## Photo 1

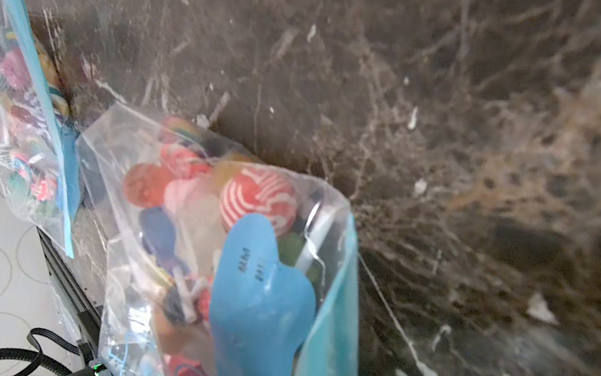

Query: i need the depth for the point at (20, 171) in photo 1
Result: About 33.0 centimetres.
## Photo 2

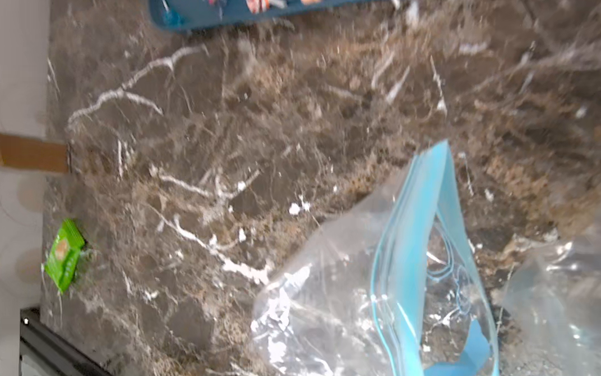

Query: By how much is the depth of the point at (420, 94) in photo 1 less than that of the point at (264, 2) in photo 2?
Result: 23.8 centimetres.
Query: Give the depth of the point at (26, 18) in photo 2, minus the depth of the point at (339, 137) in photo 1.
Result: 57.5 centimetres.
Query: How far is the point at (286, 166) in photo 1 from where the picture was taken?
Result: About 11.8 centimetres.
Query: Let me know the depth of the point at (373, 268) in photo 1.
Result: About 9.6 centimetres.
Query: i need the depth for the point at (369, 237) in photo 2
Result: About 24.7 centimetres.
